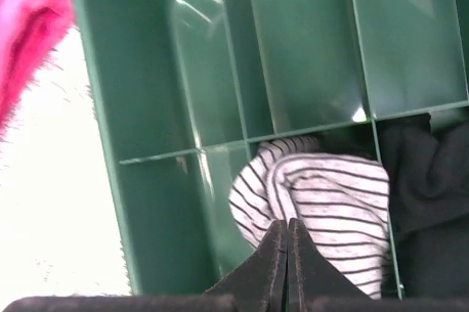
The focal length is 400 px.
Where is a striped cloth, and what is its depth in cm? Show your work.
Location: (338, 193)
Edges: (240, 172), (388, 236)
Span in pixels = sqrt((388 - 240)^2 + (236 - 172)^2) = 161 px
Physical span: about 7.4 cm
Depth = focal length * physical span / span in pixels = 400 * 7.4 / 161 = 18.4 cm
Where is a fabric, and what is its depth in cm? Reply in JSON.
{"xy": [454, 187], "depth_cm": 17.6}
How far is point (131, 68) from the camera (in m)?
0.205
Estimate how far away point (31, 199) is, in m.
0.289
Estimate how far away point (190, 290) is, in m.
0.231
